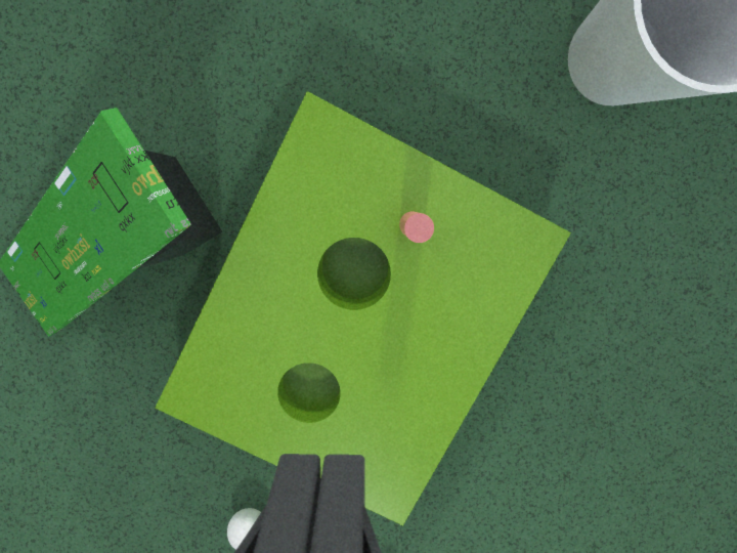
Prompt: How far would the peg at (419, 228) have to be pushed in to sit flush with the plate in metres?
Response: Around 0.04 meters.

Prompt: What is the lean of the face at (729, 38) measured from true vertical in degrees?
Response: Around 7 degrees.

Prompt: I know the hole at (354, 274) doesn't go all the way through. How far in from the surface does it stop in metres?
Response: Around 0.03 meters.

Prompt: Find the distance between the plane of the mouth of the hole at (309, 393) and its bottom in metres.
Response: Around 0.02 meters.

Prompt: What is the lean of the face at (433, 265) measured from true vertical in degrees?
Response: Around 90 degrees.

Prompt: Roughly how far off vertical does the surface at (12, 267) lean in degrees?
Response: Around 53 degrees.

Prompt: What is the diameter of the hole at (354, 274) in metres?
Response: Around 0.04 meters.

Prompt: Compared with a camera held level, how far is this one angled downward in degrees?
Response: Around 81 degrees.

